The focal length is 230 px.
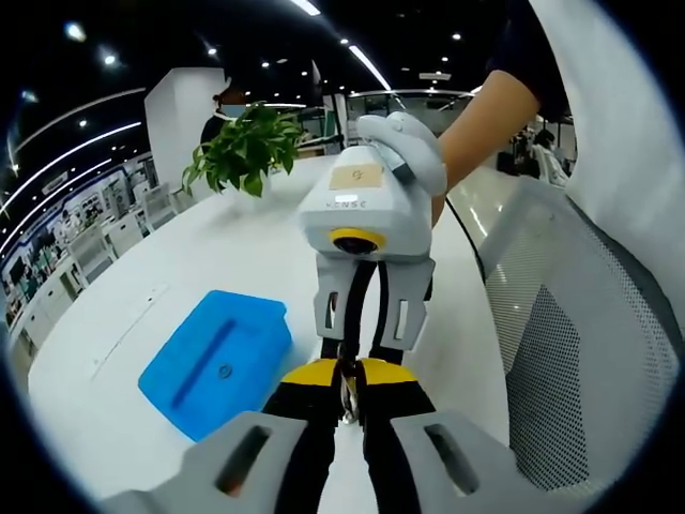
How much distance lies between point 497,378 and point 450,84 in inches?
254.08

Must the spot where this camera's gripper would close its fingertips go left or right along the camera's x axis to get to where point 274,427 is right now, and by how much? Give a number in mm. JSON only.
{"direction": "left", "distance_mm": 24}

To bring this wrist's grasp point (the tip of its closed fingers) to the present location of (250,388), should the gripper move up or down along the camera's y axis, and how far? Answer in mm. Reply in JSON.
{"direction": "down", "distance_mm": 60}

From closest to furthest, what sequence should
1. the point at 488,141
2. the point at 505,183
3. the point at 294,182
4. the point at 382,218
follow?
the point at 382,218 < the point at 488,141 < the point at 294,182 < the point at 505,183

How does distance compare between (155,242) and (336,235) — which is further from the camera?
(155,242)

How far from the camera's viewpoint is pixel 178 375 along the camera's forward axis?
7.11 inches

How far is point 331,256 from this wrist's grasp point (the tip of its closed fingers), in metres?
0.076

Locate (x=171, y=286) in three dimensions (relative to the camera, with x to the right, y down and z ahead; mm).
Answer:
(-368, 60, 366)

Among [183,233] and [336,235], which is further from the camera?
[183,233]

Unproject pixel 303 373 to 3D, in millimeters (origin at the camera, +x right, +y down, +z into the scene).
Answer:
(-20, 52, 90)

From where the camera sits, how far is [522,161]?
3641mm

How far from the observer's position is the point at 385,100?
15.067ft

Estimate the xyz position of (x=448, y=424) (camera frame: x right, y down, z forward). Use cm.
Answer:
(3.0, 4.8, 4.7)

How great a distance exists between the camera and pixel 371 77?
4028 mm

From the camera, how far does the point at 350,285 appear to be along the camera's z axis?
0.160 m

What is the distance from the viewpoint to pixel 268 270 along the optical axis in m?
0.381

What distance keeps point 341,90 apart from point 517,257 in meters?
5.792

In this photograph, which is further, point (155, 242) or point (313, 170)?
point (313, 170)

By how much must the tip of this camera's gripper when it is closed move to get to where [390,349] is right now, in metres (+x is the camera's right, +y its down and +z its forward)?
(0.025, 0.002, 0.024)

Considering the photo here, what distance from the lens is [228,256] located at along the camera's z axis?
443mm

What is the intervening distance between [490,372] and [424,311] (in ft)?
0.425

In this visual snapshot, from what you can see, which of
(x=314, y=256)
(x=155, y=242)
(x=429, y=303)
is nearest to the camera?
(x=429, y=303)

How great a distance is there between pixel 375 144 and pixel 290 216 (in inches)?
20.16

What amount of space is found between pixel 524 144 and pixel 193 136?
6.371 m

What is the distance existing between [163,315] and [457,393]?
1.470 ft

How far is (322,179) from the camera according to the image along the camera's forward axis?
0.363ft

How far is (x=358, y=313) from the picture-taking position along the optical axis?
0.164 meters
